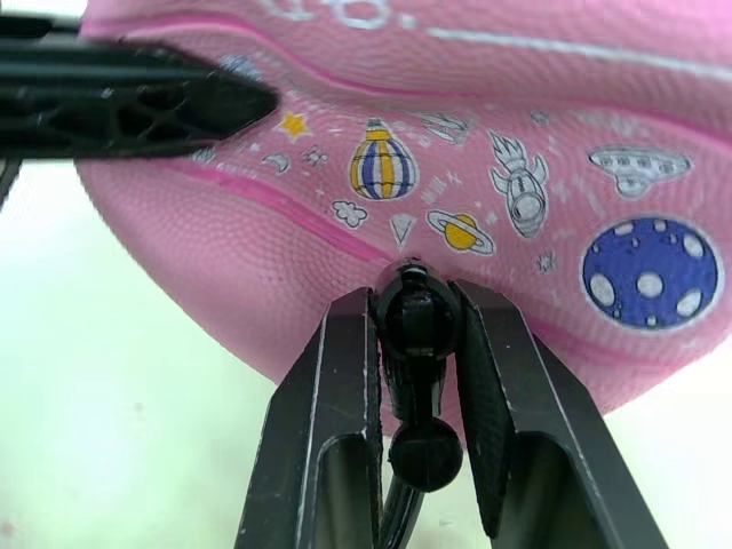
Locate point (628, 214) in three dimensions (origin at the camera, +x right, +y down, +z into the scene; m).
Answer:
(0.047, -0.010, 0.079)

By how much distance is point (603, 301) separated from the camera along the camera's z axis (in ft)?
0.277

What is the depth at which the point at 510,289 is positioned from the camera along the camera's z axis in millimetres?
98

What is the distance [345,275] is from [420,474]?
0.051 meters

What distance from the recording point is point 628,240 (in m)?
0.080

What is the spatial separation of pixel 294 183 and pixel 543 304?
68 mm

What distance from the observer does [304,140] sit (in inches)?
4.45

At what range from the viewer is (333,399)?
64 millimetres

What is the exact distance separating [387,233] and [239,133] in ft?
0.156

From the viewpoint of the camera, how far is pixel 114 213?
127 millimetres

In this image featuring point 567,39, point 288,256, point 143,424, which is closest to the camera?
point 567,39

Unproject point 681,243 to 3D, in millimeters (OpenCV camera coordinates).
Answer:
(54, -5, 75)

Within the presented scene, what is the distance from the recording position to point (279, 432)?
60 millimetres

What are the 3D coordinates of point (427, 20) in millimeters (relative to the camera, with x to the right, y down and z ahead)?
(9, -38, 68)

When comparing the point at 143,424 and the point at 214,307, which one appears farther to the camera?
the point at 143,424

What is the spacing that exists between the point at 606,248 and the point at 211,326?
0.337 ft

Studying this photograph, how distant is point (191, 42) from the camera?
0.103m

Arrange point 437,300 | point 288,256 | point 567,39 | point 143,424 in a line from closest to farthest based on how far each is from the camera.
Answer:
point 567,39 → point 437,300 → point 288,256 → point 143,424

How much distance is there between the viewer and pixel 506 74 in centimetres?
7.1

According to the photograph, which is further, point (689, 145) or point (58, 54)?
point (58, 54)

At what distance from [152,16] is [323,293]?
75 mm

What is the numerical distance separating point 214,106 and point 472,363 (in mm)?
85

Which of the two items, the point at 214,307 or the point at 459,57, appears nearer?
the point at 459,57
